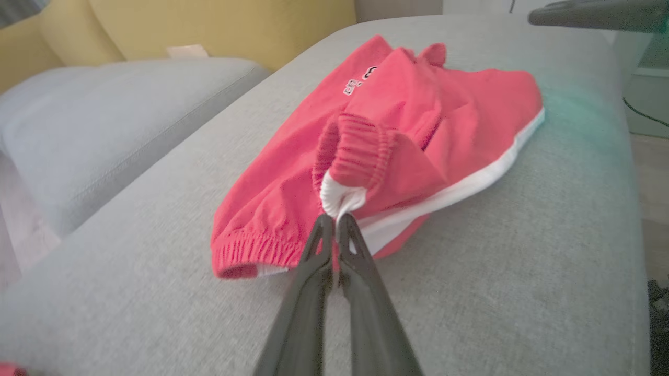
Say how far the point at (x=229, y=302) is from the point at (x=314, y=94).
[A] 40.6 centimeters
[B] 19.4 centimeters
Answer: [B] 19.4 centimeters
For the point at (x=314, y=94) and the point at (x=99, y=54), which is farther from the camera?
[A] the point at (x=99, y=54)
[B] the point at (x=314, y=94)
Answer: [A] the point at (x=99, y=54)
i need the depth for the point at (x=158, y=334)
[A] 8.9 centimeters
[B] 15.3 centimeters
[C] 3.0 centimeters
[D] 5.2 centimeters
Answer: [B] 15.3 centimeters
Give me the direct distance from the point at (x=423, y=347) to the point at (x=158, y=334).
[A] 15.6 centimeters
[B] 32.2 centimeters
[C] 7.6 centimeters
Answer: [A] 15.6 centimeters
